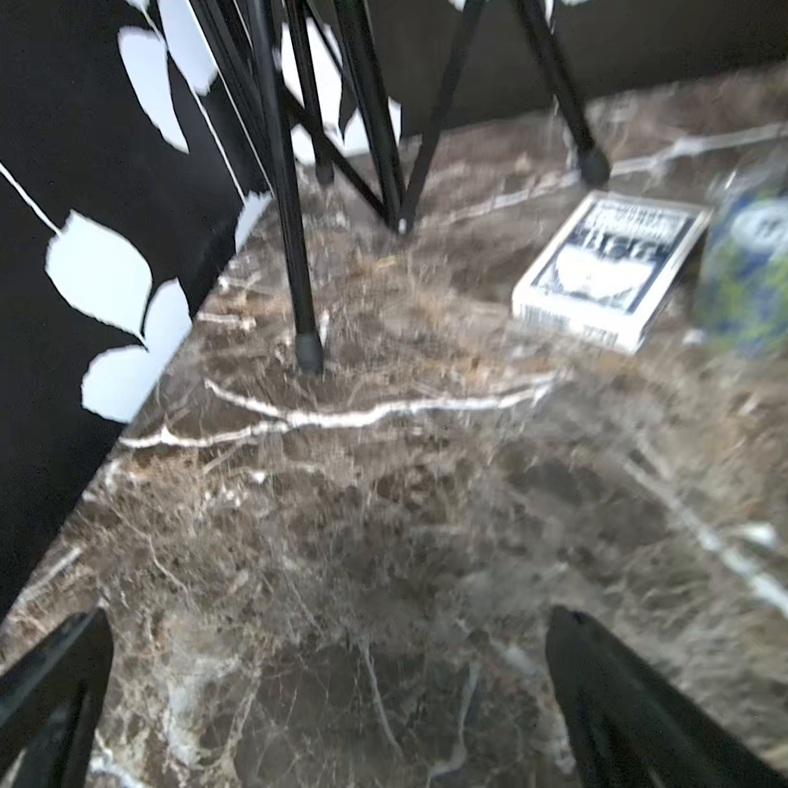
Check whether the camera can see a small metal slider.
no
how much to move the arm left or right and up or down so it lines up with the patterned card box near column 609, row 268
The sideways and vertical offset from the gripper's axis to the patterned card box near column 609, row 268 is 150 millimetres right and 31 millimetres up.
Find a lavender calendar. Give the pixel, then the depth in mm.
I'd need a view that shows the lavender calendar, and this one doesn't.
